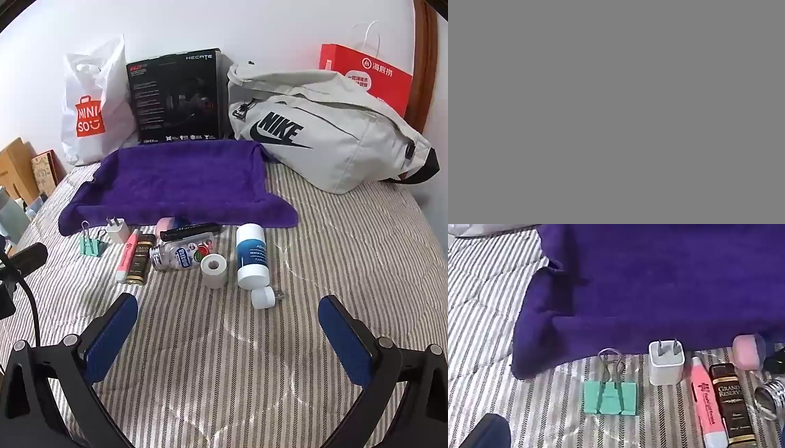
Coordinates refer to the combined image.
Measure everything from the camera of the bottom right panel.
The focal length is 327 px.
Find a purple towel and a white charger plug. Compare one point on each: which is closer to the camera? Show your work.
Purple towel: pixel (684, 274), depth ≈ 37.1 cm
White charger plug: pixel (665, 362), depth ≈ 25.7 cm
Compare the depths: 25.7 < 37.1
Closer: white charger plug
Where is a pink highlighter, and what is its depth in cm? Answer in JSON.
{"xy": [709, 406], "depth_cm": 24.6}
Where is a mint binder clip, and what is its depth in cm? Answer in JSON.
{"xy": [611, 395], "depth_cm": 25.0}
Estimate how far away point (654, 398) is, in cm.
26.4
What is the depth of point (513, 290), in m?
0.355
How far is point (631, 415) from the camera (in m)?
0.249
